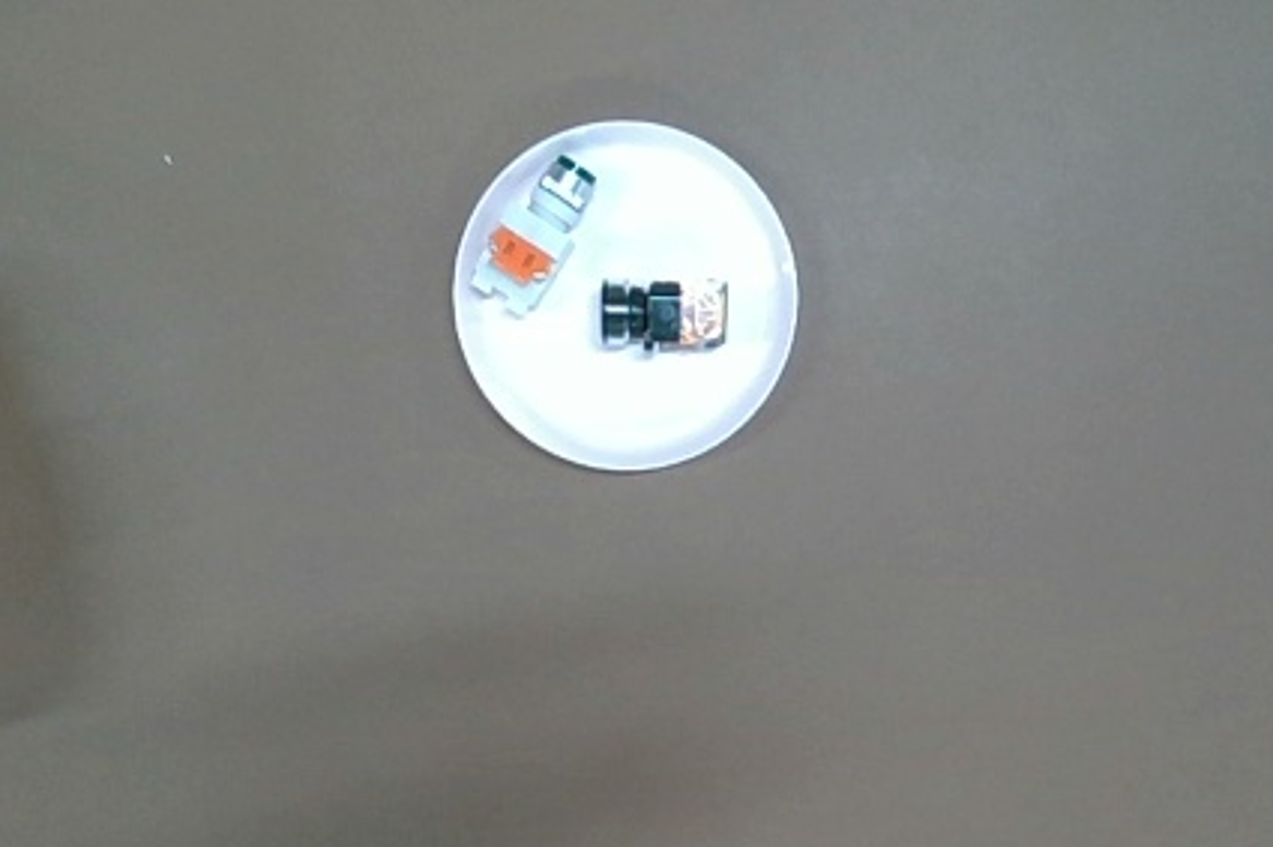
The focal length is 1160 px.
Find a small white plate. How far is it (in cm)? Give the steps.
Pixel: (675, 211)
Opposite edges: (624, 124), (624, 468)
Size in the image = 468 − 124 = 344 px
Physical size ≈ 18.4 cm
Depth = focal length × physical size ÷ size in the image = 1160 × 18.4 ÷ 344 = 62.0 cm
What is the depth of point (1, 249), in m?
0.622
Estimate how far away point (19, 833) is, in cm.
66.6
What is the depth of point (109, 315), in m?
0.629
